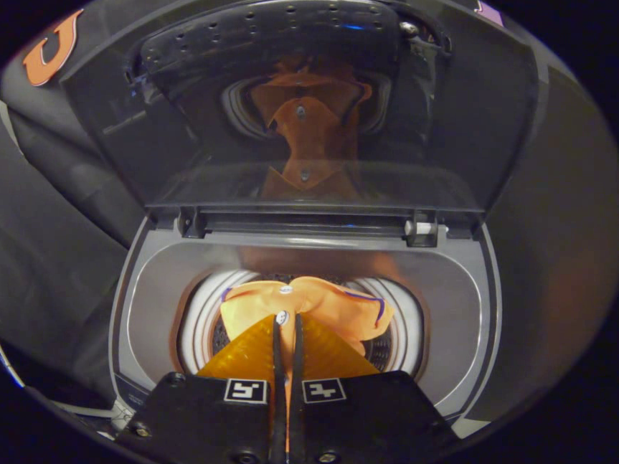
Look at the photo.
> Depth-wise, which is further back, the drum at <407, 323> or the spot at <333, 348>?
In this photo, of the drum at <407, 323> and the spot at <333, 348>, the more distant one is the drum at <407, 323>.
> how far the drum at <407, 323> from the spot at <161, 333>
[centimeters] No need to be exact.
The segment joining the drum at <407, 323> and the spot at <161, 333> has a length of 24 cm.
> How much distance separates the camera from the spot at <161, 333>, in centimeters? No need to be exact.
The depth of the spot at <161, 333> is 18 cm.
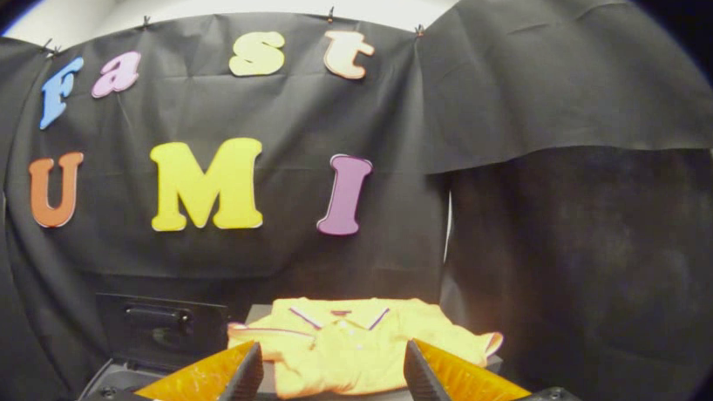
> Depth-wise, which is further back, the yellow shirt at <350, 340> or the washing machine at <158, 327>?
In this photo, of the yellow shirt at <350, 340> and the washing machine at <158, 327>, the more distant one is the washing machine.
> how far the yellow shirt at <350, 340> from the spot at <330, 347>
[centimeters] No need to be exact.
The segment joining the yellow shirt at <350, 340> and the spot at <330, 347> has a length of 4 cm.
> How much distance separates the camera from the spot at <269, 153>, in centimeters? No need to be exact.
The depth of the spot at <269, 153> is 84 cm.
